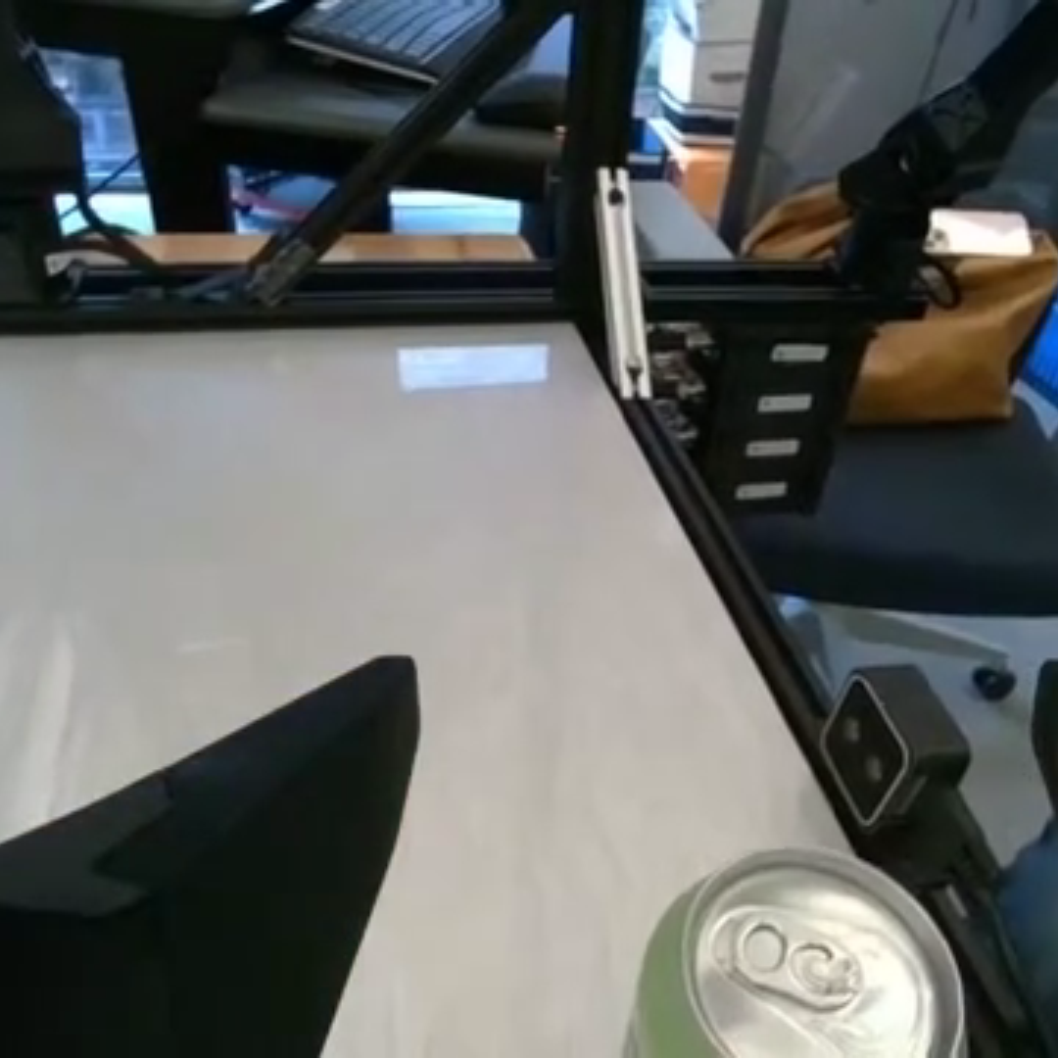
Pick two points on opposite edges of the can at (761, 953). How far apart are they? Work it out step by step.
Actual span ≈ 6.1 cm
Endpoints: (645, 953), (950, 953)
Span in the image = 950 − 645 = 305 px
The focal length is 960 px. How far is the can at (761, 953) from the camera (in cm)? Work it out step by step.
Distance from the camera = focal length × actual span / span in the image = 960 × 6.1 / 305 = 19.2 cm
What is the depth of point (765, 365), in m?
0.755
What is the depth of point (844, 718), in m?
0.360
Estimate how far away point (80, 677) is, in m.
0.379
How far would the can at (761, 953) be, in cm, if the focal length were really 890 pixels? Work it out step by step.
Distance from the camera = focal length × actual span / span in the image = 890 × 6.1 / 305 = 17.8 cm
